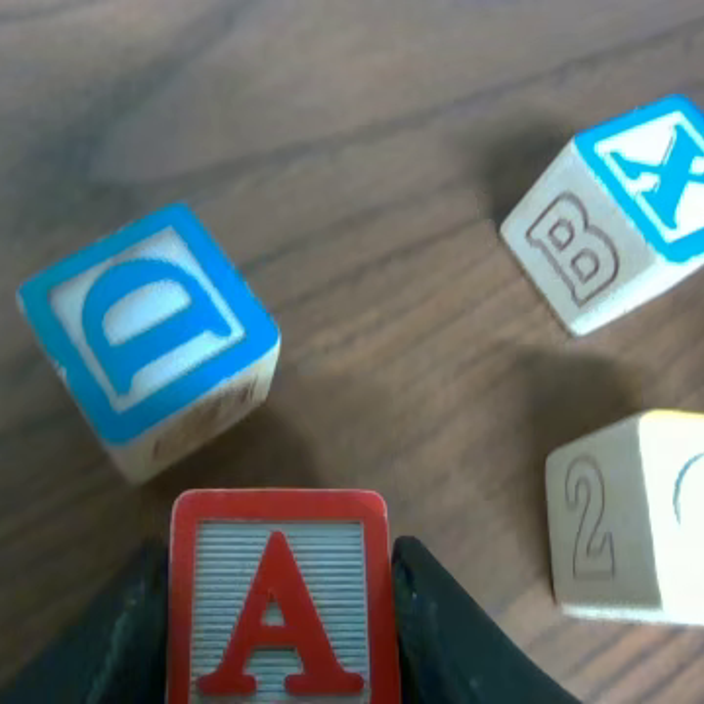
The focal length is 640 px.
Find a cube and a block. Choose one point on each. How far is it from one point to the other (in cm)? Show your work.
Cube: pixel (693, 530), depth ≈ 9.0 cm
Block: pixel (151, 321), depth ≈ 9.3 cm
Offset across the image ≈ 8.4 cm
Depth offset = 9.3 - 9.0 = 0.3 cm
Straight-line distance = √(offset across the image² + depth offset²) = √(8.4² + 0.3²) = 8.4 cm
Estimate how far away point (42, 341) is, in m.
0.091
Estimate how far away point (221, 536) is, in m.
0.081
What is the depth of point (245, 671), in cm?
7.6
